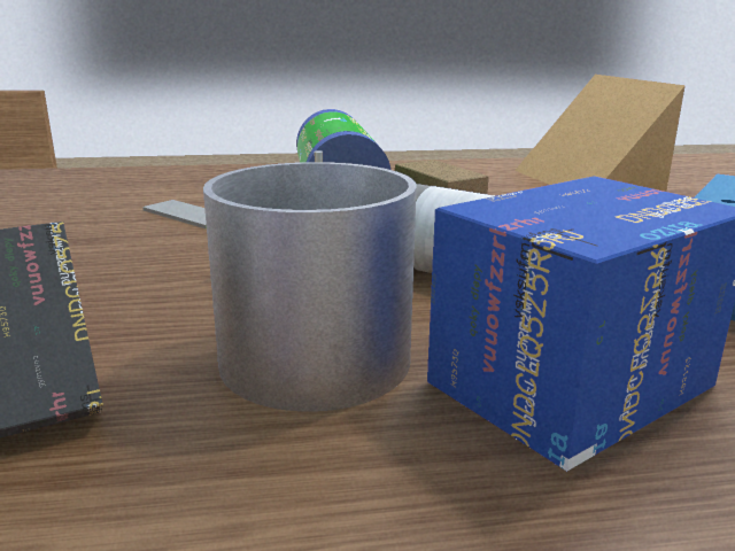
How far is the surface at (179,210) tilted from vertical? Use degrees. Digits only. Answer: 89
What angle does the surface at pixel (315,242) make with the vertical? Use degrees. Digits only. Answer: 0
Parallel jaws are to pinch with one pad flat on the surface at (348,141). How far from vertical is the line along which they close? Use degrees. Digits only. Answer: 90
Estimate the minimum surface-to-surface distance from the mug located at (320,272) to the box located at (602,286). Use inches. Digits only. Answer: 0.4
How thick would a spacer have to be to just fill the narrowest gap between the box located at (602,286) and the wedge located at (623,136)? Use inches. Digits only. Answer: 10.0
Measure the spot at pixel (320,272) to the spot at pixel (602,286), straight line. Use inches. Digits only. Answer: 3.6
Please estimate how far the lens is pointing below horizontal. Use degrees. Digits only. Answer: 21
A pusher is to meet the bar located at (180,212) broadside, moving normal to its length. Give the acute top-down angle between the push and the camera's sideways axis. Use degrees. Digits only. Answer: 52
